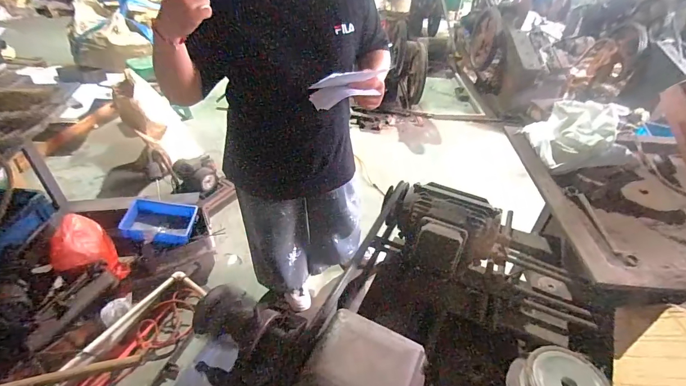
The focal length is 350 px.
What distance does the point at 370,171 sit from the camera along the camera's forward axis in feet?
9.668

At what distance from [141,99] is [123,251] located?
1.106 metres

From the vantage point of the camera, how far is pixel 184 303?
1612mm

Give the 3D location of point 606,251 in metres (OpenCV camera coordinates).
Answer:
(0.652, 0.145, 0.859)

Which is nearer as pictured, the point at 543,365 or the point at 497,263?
the point at 543,365

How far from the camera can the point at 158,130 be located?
8.098 feet

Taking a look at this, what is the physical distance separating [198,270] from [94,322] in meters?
0.459

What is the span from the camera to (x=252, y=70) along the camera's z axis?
1061 millimetres

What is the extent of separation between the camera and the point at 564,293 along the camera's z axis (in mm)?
943

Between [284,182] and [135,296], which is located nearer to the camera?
[284,182]

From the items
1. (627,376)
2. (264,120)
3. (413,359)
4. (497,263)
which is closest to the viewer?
(413,359)

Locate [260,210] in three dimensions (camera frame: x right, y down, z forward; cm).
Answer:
(-31.3, 6.7, 132.3)

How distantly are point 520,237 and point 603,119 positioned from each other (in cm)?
54.9

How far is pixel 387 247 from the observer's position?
3.095ft

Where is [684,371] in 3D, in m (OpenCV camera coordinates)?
(0.631, 0.329, 0.642)

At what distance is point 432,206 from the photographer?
2.774ft

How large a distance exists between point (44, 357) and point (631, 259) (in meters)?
1.873

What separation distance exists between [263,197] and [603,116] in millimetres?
1224

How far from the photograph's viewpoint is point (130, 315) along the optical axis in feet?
5.023

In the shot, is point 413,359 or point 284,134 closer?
point 413,359

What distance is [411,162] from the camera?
283.8cm

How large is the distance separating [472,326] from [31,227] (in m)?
1.734

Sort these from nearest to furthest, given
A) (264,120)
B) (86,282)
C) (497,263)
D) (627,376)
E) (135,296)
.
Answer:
(627,376)
(497,263)
(264,120)
(86,282)
(135,296)
